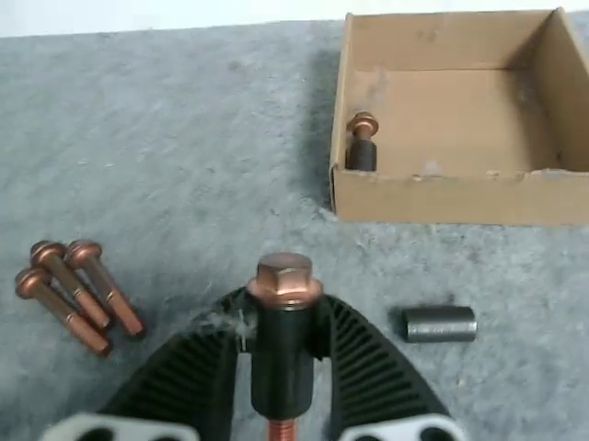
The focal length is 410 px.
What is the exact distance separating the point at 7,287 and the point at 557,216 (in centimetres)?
34.0

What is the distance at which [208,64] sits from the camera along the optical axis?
0.402 m

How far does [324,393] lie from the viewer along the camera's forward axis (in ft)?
0.652

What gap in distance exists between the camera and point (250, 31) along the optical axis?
17.11 inches

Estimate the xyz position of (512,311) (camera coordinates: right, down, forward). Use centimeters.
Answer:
(11.4, 5.1, 23.1)

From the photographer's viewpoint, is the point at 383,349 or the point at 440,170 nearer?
the point at 383,349

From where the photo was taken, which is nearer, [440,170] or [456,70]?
[440,170]

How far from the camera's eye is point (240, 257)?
0.261m

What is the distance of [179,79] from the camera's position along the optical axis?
39.0 cm

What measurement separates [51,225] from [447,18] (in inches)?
13.01

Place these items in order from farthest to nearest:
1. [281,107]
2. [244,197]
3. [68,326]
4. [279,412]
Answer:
1. [281,107]
2. [244,197]
3. [68,326]
4. [279,412]

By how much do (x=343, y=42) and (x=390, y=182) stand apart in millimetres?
143

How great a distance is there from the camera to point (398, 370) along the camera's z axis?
0.092 metres

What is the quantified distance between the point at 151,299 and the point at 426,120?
0.794 ft

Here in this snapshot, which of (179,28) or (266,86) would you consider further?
(179,28)

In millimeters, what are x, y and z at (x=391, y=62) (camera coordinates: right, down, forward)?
(74, -137, 359)

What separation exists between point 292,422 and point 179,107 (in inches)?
12.06

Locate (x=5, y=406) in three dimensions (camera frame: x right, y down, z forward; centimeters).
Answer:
(-15.6, 9.7, 21.3)

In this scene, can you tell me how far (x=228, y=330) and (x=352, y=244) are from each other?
165 millimetres

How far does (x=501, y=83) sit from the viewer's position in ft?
1.152

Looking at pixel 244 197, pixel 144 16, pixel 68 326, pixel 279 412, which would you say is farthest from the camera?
pixel 144 16

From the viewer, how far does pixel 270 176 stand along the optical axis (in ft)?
0.996

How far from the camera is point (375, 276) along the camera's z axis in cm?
24.8
